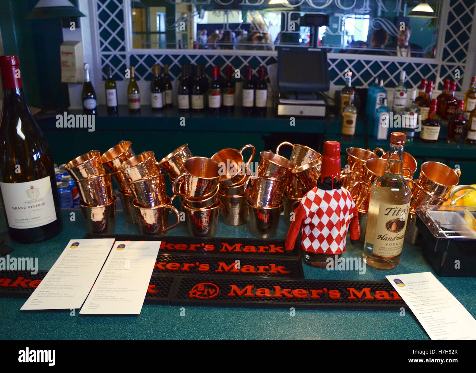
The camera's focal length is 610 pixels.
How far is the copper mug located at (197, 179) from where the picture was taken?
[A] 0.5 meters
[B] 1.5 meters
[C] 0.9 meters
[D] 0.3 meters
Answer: B
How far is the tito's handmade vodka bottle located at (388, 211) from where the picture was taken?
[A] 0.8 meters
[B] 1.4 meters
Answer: B
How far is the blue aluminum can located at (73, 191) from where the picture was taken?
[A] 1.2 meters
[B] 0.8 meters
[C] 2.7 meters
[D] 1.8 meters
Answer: D
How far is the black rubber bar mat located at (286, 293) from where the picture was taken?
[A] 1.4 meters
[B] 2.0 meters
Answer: A
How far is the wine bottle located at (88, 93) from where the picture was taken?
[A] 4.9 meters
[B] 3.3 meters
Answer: B
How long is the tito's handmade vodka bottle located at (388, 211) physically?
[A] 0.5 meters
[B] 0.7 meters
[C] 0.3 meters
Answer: C
